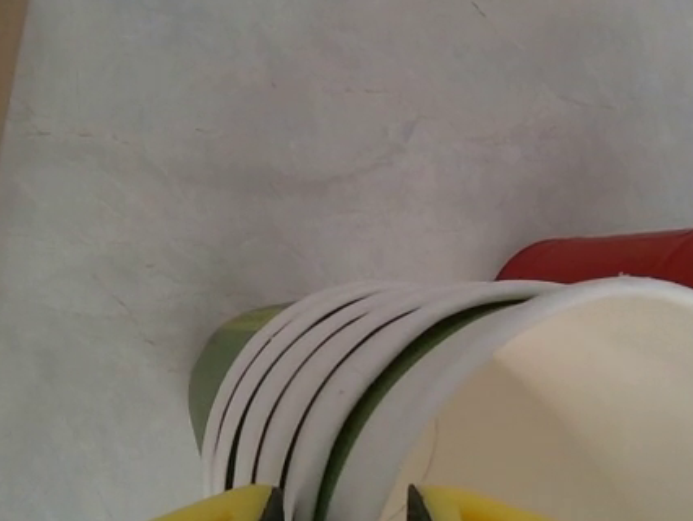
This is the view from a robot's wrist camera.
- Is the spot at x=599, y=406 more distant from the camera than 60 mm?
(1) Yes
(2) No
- (1) Yes
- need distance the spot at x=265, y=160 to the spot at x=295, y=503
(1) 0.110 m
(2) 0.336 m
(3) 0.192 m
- (3) 0.192 m
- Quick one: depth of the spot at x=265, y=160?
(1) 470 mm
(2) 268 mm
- (2) 268 mm
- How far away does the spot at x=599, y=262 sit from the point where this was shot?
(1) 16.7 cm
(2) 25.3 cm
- (2) 25.3 cm
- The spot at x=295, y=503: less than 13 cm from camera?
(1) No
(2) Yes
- (2) Yes
